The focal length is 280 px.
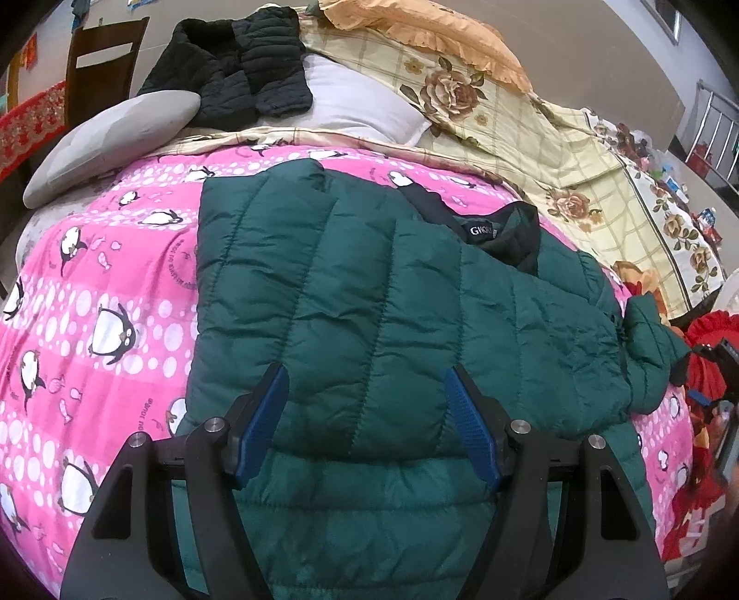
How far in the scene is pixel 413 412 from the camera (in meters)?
0.143

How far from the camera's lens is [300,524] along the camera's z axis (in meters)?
0.110

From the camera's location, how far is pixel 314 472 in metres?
0.130

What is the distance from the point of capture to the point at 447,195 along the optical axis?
0.331 meters

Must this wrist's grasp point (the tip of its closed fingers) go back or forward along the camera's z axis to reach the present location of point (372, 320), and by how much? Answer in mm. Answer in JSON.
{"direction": "forward", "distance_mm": 25}

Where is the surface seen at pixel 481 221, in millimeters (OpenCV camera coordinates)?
(123, -85, 276)

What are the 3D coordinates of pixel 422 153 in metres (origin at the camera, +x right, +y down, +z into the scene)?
(0.092, -0.244, 0.413)

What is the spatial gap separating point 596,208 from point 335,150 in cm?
93.1

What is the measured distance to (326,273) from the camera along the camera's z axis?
15.9 cm

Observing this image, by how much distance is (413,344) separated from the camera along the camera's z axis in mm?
155

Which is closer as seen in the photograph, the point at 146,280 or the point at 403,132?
the point at 146,280

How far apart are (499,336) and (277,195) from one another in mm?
174

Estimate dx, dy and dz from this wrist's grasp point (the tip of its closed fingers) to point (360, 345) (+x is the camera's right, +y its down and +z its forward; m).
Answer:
(-0.003, -0.012, 0.019)

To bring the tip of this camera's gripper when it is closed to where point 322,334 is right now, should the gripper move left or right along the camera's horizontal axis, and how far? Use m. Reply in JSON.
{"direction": "left", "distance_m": 0.022}

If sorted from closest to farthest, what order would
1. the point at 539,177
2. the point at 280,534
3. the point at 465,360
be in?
the point at 280,534, the point at 465,360, the point at 539,177

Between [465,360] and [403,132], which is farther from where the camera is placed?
[403,132]

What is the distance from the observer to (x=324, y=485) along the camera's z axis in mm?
127

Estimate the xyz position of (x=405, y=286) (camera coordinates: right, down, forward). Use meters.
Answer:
(0.023, -0.009, 0.168)

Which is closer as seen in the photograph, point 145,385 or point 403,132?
point 145,385

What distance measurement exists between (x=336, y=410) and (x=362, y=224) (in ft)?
0.380

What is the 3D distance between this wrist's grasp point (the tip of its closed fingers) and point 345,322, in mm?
34

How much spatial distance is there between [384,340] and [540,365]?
0.118 meters

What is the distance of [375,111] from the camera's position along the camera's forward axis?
55.6 centimetres

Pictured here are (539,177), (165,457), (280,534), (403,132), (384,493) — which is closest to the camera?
(165,457)

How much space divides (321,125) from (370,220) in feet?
1.460

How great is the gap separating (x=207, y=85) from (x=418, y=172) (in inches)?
22.37

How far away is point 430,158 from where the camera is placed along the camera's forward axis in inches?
16.34
